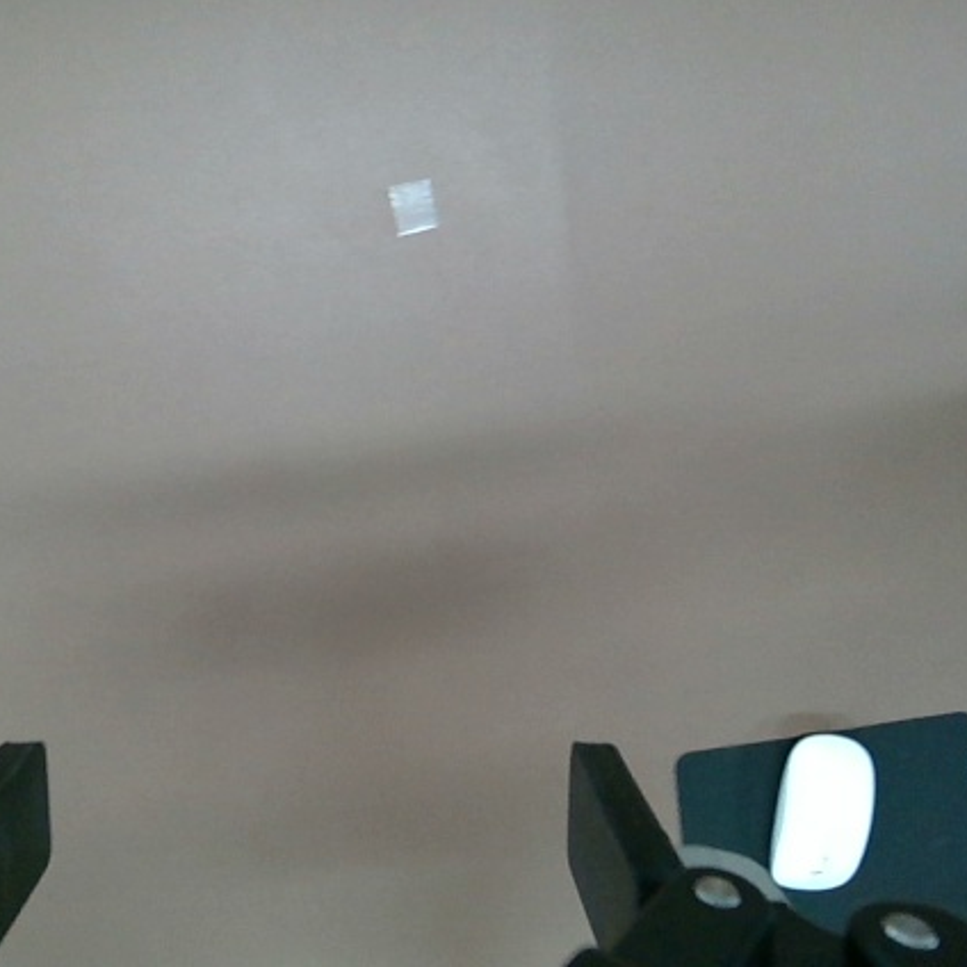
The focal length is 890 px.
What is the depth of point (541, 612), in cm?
58.2
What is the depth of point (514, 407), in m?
0.562
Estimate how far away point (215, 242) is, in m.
0.542
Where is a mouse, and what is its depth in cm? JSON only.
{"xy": [824, 815], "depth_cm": 58.8}
